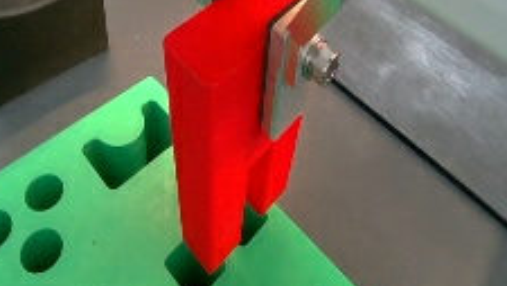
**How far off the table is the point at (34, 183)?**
1.8 in

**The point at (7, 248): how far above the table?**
1.9 in

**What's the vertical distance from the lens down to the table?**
9.0 in

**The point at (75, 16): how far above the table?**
1.5 in

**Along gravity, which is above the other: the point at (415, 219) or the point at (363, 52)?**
the point at (363, 52)

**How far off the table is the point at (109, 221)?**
1.9 in

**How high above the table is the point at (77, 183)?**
1.9 in

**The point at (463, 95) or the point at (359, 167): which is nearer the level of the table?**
the point at (359, 167)

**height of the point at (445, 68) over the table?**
1.9 in

